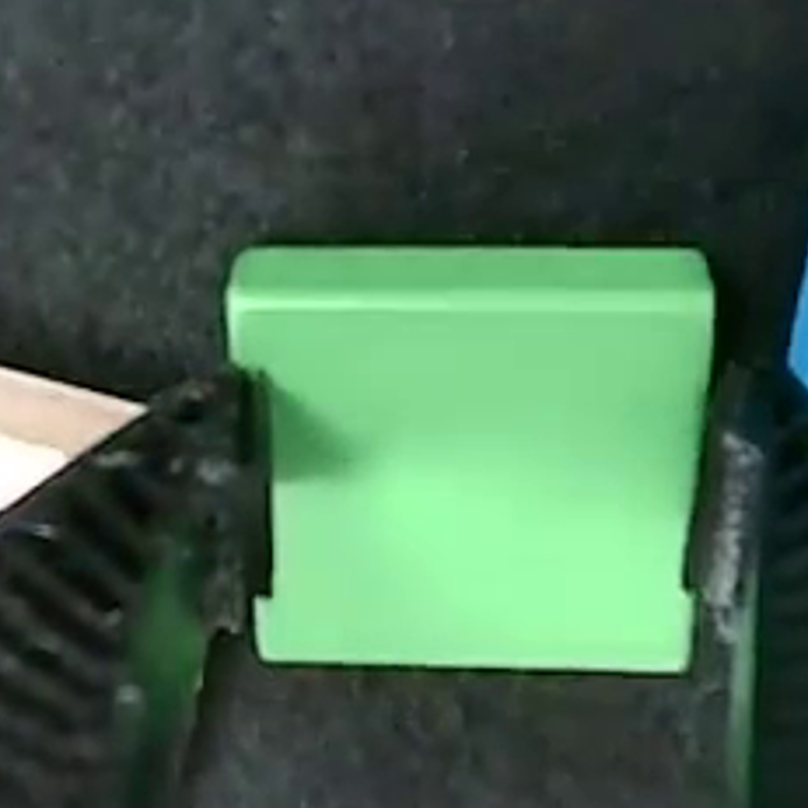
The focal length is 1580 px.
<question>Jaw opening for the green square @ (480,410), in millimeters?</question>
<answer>32 millimeters or so.</answer>
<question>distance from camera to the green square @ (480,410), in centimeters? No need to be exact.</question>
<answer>About 12 centimeters from the camera.</answer>
